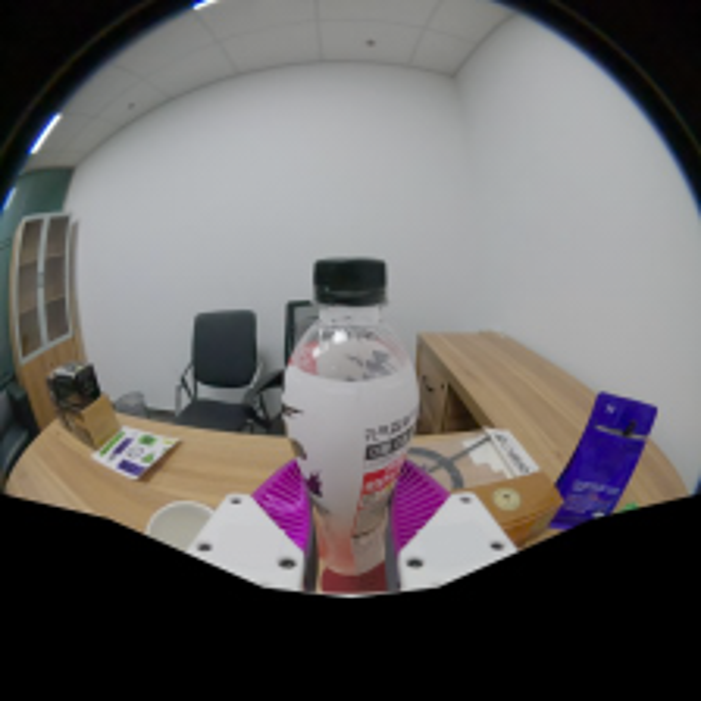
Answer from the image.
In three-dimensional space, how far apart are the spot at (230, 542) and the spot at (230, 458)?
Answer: 40.7 cm
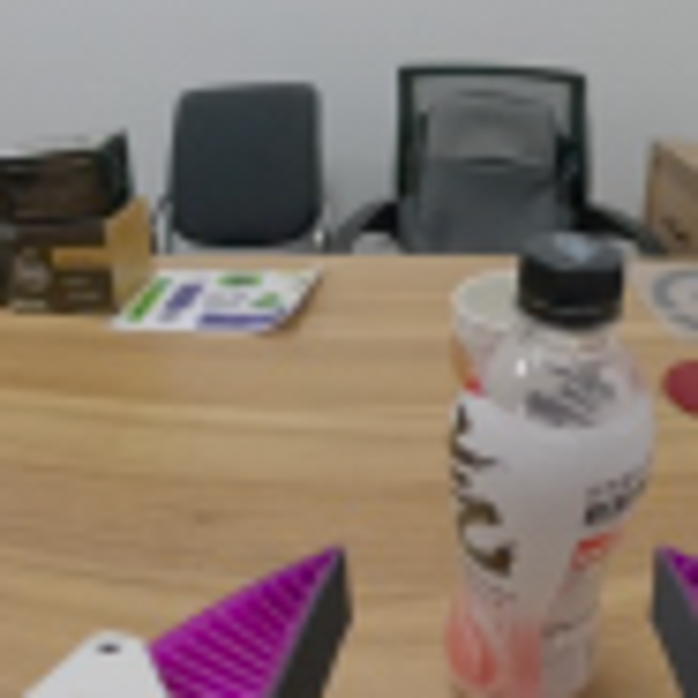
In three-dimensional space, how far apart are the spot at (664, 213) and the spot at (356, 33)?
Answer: 92.3 cm
